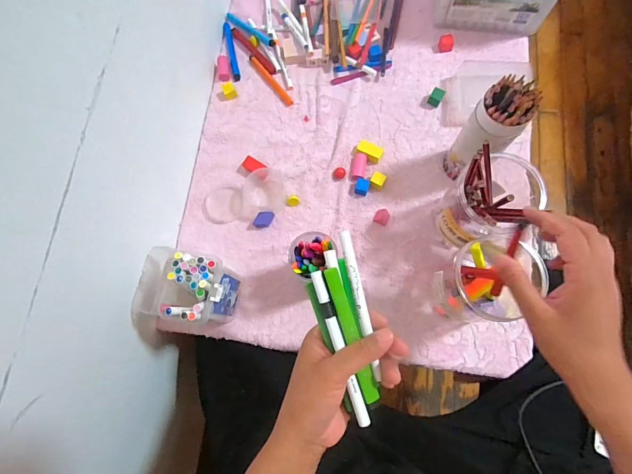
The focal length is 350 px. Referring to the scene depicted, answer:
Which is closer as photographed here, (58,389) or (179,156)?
(58,389)

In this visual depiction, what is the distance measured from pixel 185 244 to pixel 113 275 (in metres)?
0.145

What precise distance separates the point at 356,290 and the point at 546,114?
1.110 meters

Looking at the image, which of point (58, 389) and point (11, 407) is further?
point (58, 389)

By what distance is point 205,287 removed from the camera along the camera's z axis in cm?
41.5

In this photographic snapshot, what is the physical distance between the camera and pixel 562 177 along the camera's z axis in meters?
1.046

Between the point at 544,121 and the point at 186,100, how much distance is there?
105.4cm

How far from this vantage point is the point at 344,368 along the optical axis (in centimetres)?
28.0

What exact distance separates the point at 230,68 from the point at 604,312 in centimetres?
64.6

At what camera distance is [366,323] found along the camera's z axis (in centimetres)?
30.0

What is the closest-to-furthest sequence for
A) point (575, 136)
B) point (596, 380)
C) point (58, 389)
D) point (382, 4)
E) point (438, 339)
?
point (596, 380), point (58, 389), point (438, 339), point (382, 4), point (575, 136)

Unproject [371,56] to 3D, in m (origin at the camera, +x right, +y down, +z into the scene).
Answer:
(0.098, -0.316, 0.612)

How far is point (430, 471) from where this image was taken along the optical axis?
36.9 centimetres

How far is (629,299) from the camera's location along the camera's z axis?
3.118 ft

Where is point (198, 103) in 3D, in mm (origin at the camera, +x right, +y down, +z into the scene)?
(-205, -233, 609)

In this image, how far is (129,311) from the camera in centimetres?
46.9

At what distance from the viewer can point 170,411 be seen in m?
0.602

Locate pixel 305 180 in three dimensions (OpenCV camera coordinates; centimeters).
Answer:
(-1.8, -9.3, 57.5)

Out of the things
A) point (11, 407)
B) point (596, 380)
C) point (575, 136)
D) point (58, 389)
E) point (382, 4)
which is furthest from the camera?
point (575, 136)

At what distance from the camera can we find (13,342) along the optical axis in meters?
0.310

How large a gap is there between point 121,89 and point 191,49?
20.5cm

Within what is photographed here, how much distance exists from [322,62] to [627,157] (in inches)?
39.39
